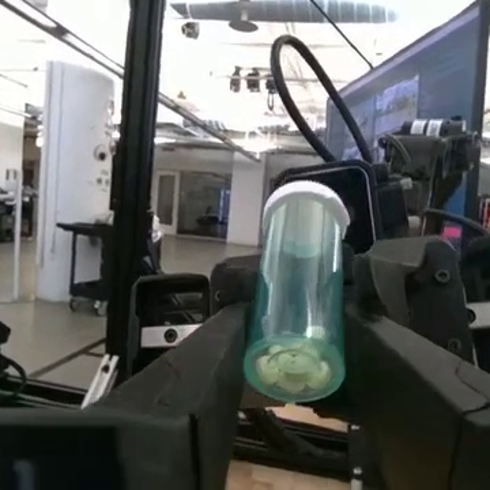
Distance from the claw tips to the toppled teal bottle at [296, 349] is estimated at 2cm.
